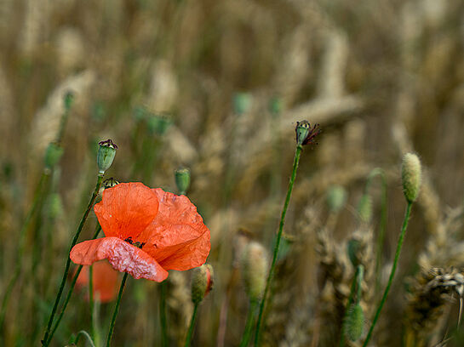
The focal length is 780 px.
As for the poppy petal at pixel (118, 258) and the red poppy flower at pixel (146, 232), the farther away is the red poppy flower.
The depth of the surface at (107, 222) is 336 mm.
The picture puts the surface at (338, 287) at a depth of 461 mm.
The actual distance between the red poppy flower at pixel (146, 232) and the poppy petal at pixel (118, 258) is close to 49 mm.
